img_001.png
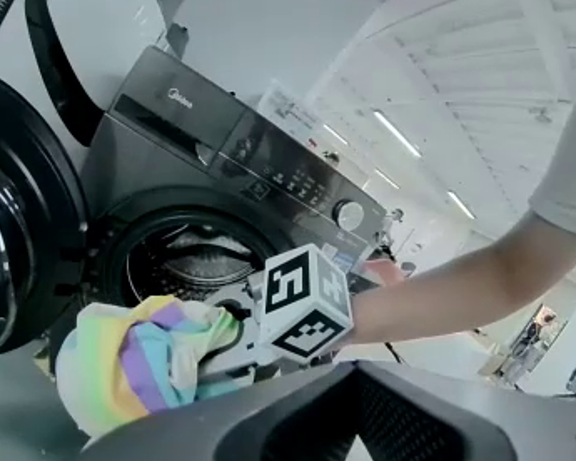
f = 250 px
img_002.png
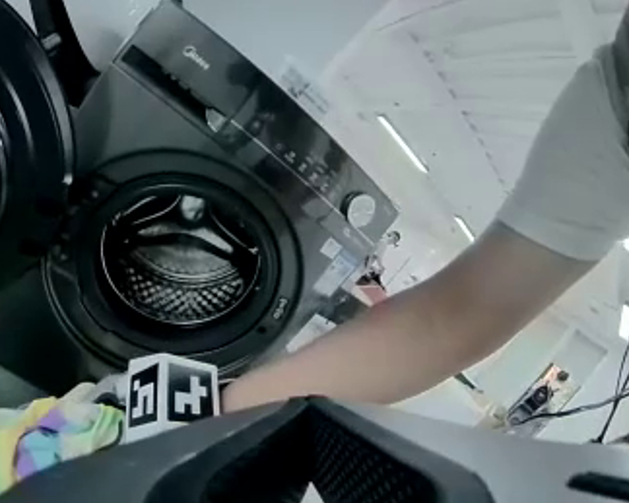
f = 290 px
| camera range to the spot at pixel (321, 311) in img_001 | 199 mm. |
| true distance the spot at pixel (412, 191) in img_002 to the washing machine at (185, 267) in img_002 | 4757 mm. |
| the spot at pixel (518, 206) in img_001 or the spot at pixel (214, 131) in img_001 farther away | The spot at pixel (518, 206) in img_001. |
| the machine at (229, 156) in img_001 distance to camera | 435 mm. |
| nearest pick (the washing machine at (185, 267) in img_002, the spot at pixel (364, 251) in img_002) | The spot at pixel (364, 251) in img_002. |
